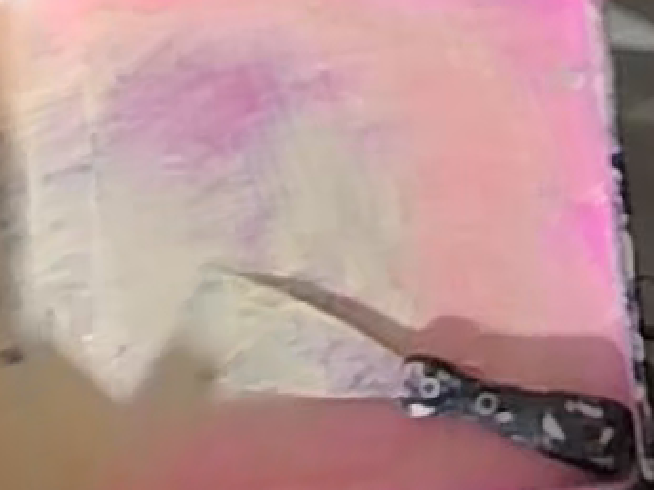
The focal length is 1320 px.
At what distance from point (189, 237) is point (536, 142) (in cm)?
16.4

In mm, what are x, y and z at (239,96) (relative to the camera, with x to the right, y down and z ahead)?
(-40, -68, 609)

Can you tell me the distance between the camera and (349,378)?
0.576 metres

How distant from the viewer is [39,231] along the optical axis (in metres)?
0.656

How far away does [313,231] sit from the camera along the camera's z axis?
1.967 ft

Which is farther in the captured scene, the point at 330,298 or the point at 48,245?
the point at 48,245

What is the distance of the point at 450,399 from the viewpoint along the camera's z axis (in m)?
0.557

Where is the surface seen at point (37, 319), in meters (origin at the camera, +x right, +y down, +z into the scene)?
(-0.141, 0.036, 0.661)

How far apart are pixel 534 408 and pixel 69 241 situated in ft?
0.784

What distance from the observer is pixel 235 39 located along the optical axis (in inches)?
24.02

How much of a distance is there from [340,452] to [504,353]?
0.282ft

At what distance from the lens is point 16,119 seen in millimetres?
667

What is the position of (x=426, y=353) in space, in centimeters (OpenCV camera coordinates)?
(4.3, 4.7, 57.4)

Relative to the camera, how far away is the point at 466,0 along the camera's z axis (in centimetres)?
58.5

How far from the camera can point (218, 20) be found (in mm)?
612

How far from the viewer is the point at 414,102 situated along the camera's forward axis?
1.933 feet

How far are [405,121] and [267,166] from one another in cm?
6.7

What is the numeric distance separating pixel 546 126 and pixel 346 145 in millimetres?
90

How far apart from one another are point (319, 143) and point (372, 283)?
0.068 metres

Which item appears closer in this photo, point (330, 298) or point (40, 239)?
point (330, 298)
